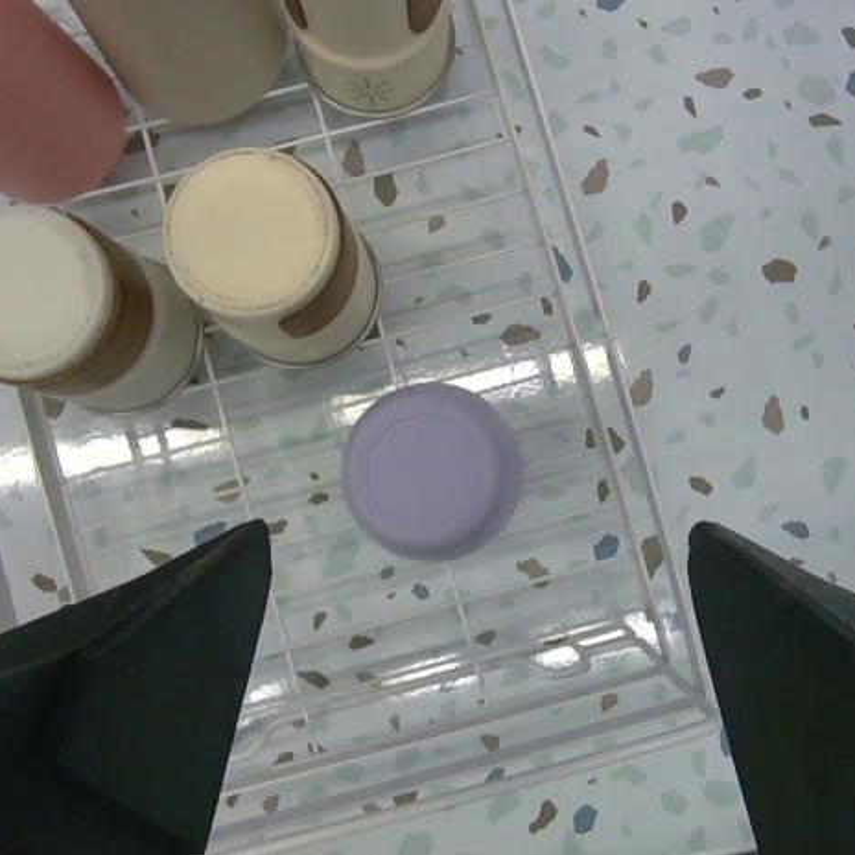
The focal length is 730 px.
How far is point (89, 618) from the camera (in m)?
0.093
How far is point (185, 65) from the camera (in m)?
0.310
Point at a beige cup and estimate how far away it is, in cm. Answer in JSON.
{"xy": [369, 70], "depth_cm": 31.3}
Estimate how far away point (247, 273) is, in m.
0.261
